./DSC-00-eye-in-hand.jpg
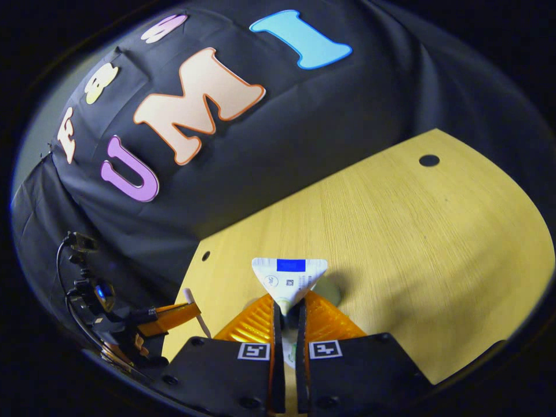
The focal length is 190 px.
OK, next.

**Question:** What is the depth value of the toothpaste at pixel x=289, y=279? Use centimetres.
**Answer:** approximately 11.7 cm

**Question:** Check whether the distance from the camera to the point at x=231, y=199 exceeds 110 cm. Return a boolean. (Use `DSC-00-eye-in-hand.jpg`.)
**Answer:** false

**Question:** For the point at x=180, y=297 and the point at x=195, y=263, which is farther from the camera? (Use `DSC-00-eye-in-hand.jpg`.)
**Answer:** the point at x=195, y=263

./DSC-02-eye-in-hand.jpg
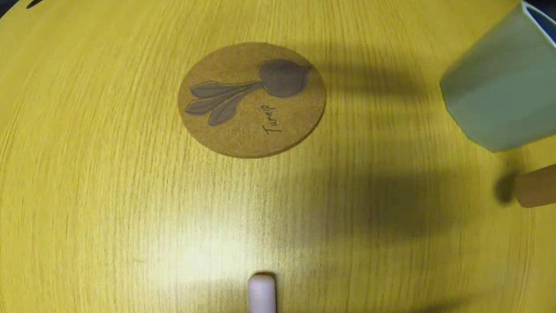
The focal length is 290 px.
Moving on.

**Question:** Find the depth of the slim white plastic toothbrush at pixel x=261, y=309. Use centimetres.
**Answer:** approximately 12.3 cm

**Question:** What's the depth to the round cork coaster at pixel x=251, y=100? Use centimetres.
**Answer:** approximately 17.0 cm

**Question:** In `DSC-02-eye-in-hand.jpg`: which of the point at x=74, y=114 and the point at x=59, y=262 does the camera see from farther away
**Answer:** the point at x=74, y=114

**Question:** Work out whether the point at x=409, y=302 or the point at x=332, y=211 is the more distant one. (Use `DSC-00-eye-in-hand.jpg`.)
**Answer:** the point at x=332, y=211

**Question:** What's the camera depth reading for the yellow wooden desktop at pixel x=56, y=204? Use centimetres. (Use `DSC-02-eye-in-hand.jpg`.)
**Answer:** approximately 14.7 cm

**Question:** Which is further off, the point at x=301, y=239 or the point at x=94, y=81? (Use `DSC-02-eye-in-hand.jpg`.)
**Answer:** the point at x=94, y=81

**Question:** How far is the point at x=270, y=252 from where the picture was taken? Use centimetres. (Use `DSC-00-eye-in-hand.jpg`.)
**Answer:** approximately 49.0 cm

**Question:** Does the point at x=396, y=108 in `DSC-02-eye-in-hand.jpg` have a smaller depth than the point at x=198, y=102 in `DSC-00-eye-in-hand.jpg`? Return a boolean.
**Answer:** true

